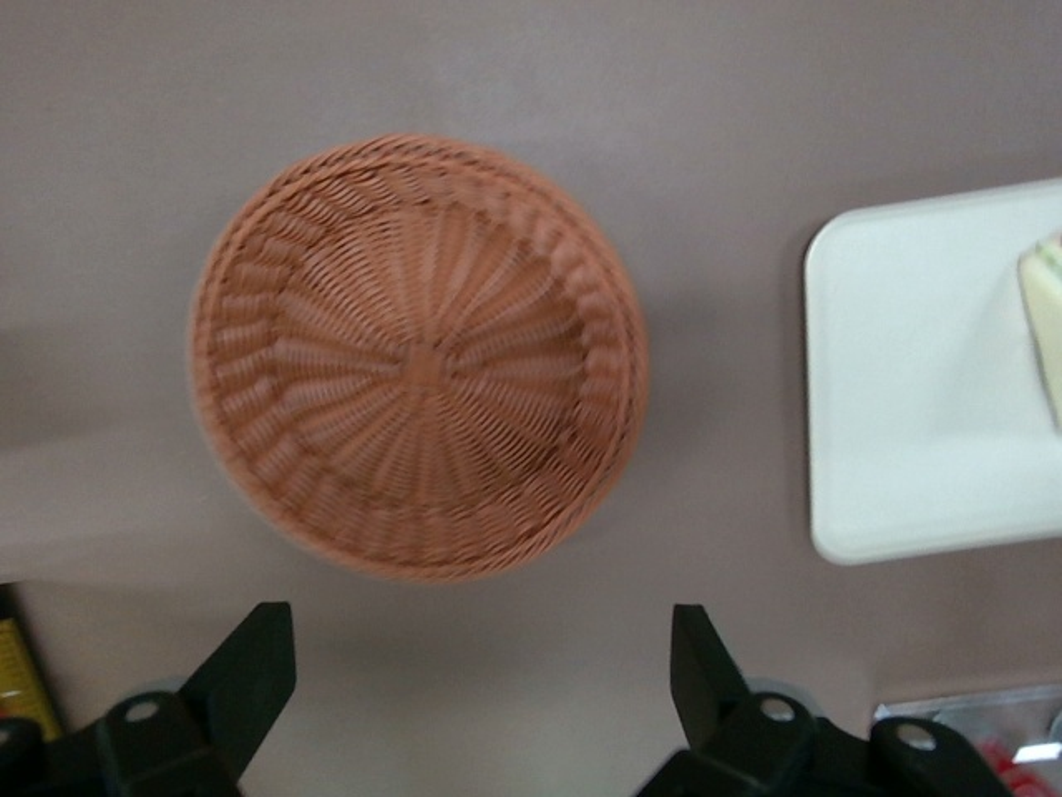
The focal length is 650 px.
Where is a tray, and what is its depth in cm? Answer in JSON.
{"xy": [930, 384], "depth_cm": 47.3}
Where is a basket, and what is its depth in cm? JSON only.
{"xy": [415, 357], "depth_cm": 45.1}
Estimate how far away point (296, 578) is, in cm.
51.4
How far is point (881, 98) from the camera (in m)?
0.419
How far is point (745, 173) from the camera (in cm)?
43.0
